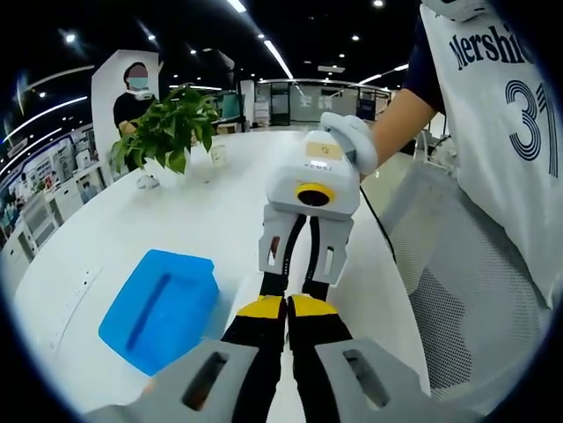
Prompt: Camera-to-pixel (432, 188) range? Tell me briefly.
Response: It's about 25.9 centimetres away.

Prompt: How much is the distance from pixel (229, 99) to pixel (262, 139)? Tell me briefly.
Response: The distance is about 68.6 centimetres.

Prompt: Check whether the distance from the camera to pixel (262, 139) exceeds 50 centimetres. True or false?
Response: True

Prompt: Compute the depth of pixel (273, 316) in camera coordinates. Tell me briefly.
Response: Its depth is about 8.5 centimetres.

Prompt: Q: distance between pixel (273, 316) and pixel (432, 188)? Tell me briefly.
Response: Roughly 34.1 centimetres.

Prompt: Is the gap between the camera and pixel (229, 99) smaller than 290 centimetres? True or false?
Response: True

Prompt: Give the depth of pixel (158, 245) relative to the camera. Tell me briefly.
Response: Around 31.1 centimetres.

